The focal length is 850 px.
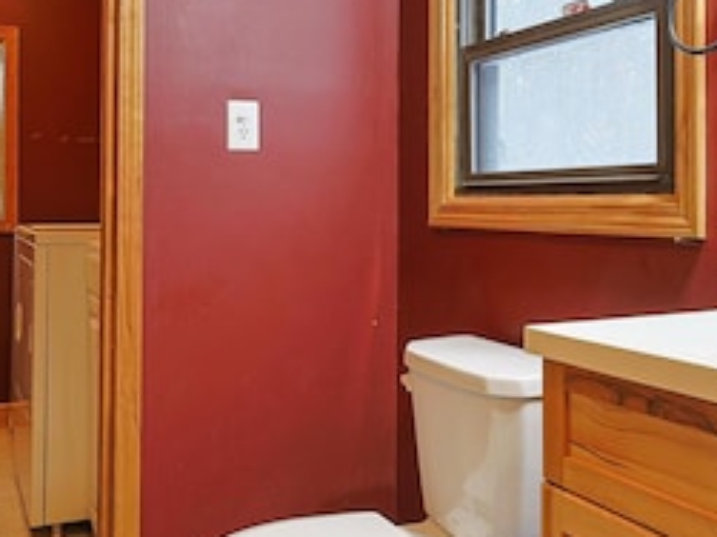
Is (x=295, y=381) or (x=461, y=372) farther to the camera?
(x=295, y=381)

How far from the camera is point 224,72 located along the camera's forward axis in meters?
2.13

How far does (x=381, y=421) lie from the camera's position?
7.83ft

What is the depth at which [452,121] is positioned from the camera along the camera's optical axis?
6.86ft

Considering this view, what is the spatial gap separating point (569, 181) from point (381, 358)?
83cm

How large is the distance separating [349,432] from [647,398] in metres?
1.54

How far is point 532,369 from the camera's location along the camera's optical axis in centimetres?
157

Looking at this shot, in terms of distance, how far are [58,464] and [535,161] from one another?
5.83ft

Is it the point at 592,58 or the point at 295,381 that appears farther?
the point at 295,381

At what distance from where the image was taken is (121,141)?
2017 millimetres

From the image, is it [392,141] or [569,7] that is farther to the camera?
[392,141]

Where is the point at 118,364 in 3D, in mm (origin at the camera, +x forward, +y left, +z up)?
(2068, 562, -216)

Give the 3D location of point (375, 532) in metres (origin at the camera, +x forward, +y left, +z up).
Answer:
(1.61, -0.03, -0.47)

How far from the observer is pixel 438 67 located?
2.11 meters

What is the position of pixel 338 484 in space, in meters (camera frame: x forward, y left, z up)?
(2.35, 0.05, -0.56)

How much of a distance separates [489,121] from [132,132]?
34.0 inches

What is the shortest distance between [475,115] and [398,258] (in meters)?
0.48

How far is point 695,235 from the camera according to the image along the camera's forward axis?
4.54 ft

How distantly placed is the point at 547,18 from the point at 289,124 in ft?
2.38

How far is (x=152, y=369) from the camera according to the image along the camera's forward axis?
2121 millimetres

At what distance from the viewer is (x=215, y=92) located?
212cm
